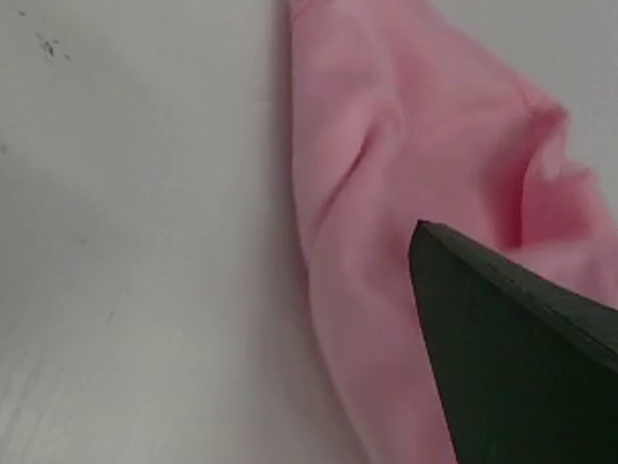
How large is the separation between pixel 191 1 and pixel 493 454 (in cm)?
18.1

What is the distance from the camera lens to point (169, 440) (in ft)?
0.775

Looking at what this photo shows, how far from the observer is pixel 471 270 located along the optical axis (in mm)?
126

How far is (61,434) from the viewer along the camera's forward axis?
0.214 metres

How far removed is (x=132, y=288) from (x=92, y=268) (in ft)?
0.047

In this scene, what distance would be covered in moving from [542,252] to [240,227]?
13.7cm

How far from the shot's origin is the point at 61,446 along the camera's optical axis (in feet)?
0.701

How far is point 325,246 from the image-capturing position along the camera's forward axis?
269 millimetres

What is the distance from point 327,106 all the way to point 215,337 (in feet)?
0.284

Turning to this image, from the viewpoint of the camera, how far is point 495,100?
333 millimetres

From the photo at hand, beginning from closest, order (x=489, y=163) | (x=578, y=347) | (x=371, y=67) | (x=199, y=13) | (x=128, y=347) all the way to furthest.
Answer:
(x=578, y=347) → (x=128, y=347) → (x=199, y=13) → (x=371, y=67) → (x=489, y=163)

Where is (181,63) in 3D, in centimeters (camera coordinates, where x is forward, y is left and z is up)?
(24.8, 4.1, 5.4)

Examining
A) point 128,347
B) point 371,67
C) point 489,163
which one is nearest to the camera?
point 128,347

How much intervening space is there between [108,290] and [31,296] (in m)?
0.024

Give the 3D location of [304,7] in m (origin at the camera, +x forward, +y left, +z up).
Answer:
(0.278, 0.001, 0.080)

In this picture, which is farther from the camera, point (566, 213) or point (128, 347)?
point (566, 213)

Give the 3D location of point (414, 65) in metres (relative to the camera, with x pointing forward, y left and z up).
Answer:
(0.307, -0.039, 0.063)

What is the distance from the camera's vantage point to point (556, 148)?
0.343 m

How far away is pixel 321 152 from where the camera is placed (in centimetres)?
27.1

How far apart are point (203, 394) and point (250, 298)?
0.034 meters

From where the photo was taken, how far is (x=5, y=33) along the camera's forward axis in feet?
0.685

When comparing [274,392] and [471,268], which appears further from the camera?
[274,392]

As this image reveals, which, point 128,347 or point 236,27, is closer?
point 128,347
